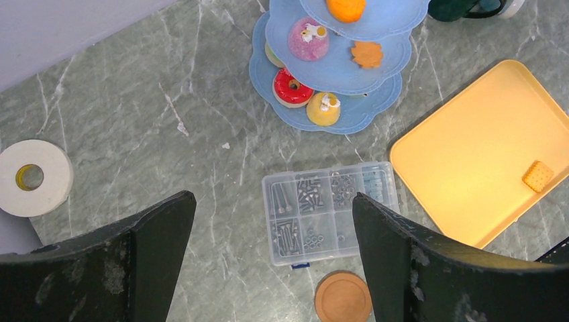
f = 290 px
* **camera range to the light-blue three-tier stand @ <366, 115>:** 48.2 cm
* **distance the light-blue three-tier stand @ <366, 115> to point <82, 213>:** 48.4 cm
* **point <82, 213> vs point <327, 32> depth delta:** 8.6 cm
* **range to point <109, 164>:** 46.7 cm
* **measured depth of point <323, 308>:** 45.2 cm
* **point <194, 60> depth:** 49.5 cm
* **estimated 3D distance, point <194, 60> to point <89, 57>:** 17.7 cm
